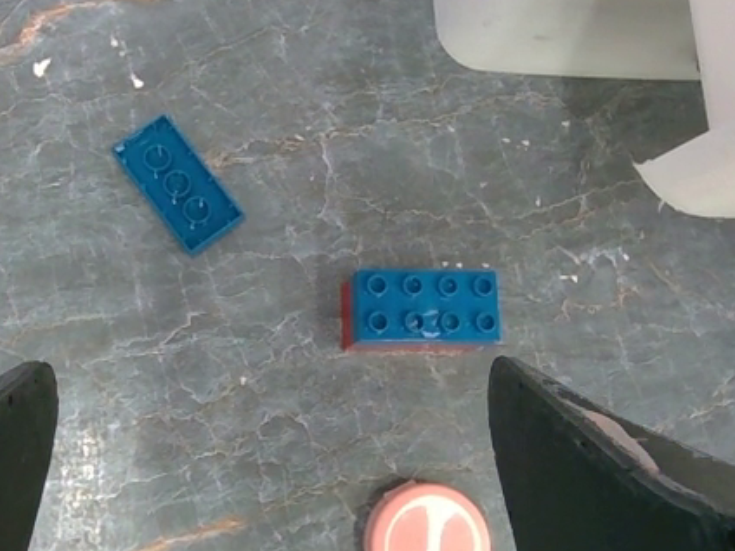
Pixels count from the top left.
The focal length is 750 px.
Bucketing x into two bins where bin 0 is the right half, which does the blue brick near (x=193, y=203) fall in, column 0 or column 1?
Column 1
If a robot mixed up left and right and fetched what it thought was the right one of the blue brick near (x=193, y=203) and the round pink disc in this image, which would it bring, the round pink disc or the blue brick near (x=193, y=203)?
The blue brick
Which sideways direction, left or right, would not bring the gripper nearer to the round pink disc as the camera sees it?
Left
